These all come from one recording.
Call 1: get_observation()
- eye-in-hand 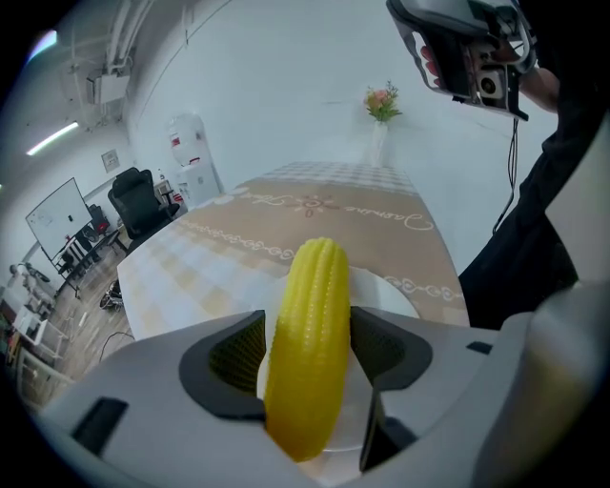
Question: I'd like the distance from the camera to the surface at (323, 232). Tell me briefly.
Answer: Approximately 0.231 m.

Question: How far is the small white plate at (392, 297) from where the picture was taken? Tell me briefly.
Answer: Around 0.125 m.

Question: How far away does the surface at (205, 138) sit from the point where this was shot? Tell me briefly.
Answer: Roughly 0.969 m.

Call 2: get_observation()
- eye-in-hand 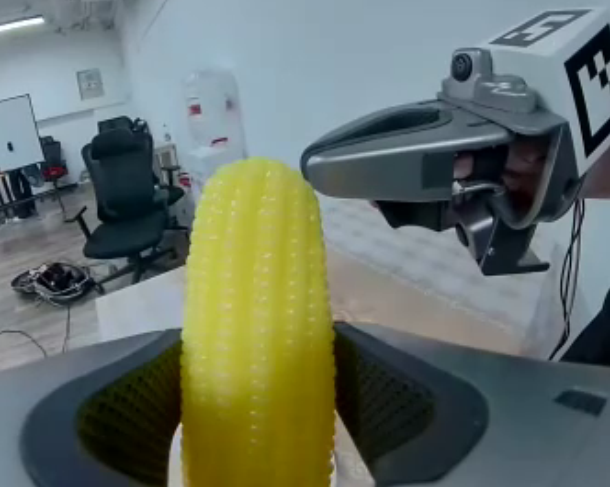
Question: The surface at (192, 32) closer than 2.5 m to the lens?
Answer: Yes.

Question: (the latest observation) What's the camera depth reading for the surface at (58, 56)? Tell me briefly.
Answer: Roughly 2.823 m.

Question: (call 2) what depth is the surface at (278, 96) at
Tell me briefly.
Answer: About 1.191 m from the camera.

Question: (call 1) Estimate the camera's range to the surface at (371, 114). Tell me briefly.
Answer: Somewhere near 0.447 m.

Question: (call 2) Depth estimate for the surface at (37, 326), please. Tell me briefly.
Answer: 1.324 m or so.

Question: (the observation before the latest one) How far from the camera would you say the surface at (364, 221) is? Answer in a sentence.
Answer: I'd estimate 0.247 m.

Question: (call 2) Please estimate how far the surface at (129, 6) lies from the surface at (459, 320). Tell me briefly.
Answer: Best guess: 4.530 m.

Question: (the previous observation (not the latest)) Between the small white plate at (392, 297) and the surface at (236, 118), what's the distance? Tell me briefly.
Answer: Estimated: 1.280 m.

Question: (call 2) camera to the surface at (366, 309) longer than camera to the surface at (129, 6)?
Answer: No.

